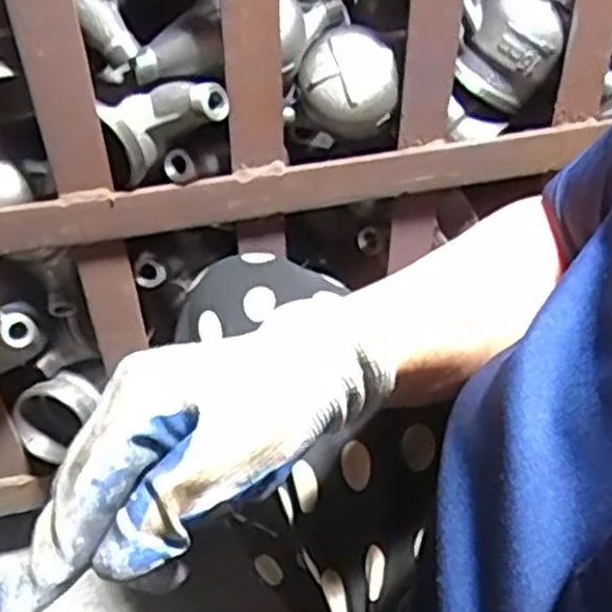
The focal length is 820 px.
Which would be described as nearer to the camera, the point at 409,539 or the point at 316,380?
the point at 316,380

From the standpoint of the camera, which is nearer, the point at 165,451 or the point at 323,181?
the point at 165,451

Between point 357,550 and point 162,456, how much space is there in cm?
23.2

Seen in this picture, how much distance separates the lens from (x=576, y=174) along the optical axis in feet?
1.282

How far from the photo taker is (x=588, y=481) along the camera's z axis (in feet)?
0.806

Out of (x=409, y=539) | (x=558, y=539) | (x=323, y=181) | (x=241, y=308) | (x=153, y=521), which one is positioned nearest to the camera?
(x=558, y=539)

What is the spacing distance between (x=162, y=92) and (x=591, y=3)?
1.045ft

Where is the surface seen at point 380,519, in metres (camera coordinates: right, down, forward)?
(0.045, 0.129, 0.496)

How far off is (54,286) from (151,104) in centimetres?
20.3

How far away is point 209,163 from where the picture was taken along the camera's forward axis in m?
0.628

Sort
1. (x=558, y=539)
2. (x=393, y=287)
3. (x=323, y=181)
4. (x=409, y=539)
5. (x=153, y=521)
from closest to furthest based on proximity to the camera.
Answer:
(x=558, y=539)
(x=153, y=521)
(x=393, y=287)
(x=409, y=539)
(x=323, y=181)

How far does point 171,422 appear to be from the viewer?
29.6 centimetres

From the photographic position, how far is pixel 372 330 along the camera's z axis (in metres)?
0.351

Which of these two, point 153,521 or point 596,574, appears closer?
point 596,574

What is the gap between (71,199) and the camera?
0.609 metres

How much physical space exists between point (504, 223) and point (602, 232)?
12.4cm

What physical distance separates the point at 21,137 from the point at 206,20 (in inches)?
7.82

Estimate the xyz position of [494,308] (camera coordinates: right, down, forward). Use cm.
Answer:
(8.8, 0.1, 38.3)

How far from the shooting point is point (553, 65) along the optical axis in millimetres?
629

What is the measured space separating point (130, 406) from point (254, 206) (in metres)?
0.375

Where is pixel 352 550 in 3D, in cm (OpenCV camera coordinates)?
(2.8, 14.8, 49.8)

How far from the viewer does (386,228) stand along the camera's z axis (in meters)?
0.732

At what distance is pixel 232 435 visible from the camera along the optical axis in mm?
295
